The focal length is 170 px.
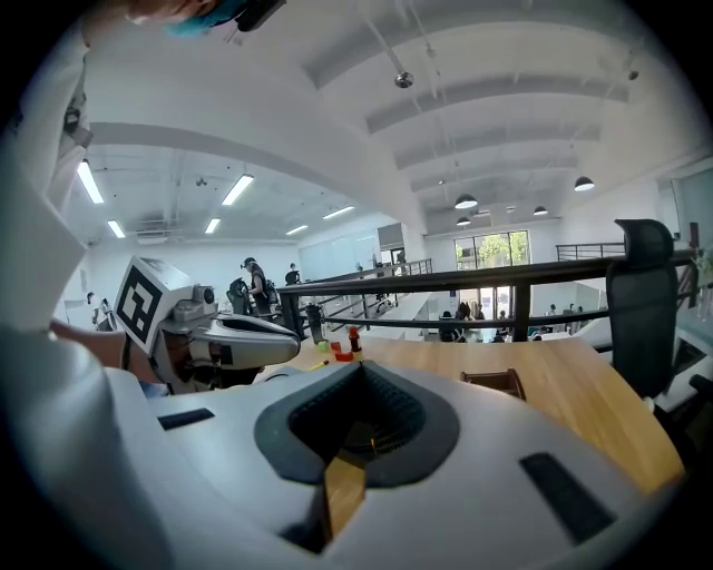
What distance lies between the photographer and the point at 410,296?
4.526m

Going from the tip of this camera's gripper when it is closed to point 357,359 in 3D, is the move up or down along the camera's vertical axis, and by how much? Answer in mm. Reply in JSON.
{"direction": "down", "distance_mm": 254}

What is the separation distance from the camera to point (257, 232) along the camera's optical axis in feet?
19.588

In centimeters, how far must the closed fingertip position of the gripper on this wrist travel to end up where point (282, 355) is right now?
8.0

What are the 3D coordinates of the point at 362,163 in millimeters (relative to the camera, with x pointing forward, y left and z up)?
(2590, -39, 2034)

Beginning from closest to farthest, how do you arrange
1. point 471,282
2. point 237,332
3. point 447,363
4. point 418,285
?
point 237,332, point 447,363, point 471,282, point 418,285

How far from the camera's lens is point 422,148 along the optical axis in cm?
349.0

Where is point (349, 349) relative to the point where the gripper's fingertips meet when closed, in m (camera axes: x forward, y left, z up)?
(0.596, 0.042, -0.254)

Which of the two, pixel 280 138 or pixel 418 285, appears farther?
pixel 280 138

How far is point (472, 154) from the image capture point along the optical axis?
331.7cm

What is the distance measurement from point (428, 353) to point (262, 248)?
7414 millimetres

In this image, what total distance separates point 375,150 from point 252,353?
417.3 centimetres

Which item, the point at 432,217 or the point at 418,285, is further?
the point at 432,217

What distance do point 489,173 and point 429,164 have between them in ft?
6.589

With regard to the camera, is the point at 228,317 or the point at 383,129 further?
the point at 383,129

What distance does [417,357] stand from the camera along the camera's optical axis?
0.547 meters

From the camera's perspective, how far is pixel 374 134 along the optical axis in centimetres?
278.9

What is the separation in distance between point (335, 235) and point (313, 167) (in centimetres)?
452.8

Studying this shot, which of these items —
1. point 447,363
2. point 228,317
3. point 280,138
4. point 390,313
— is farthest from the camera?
point 390,313

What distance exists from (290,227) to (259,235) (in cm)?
130.7

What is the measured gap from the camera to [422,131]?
286.5cm

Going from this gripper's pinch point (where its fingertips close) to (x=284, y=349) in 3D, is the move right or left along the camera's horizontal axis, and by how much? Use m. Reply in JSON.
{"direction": "left", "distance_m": 0.066}

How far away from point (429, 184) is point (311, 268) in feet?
17.571

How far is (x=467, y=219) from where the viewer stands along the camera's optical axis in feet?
18.405

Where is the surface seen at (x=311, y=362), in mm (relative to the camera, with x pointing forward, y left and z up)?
(633, 201, -342)

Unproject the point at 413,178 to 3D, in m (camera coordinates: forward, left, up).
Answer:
(4.885, -1.751, 3.302)

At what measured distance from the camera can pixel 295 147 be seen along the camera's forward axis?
1416 mm
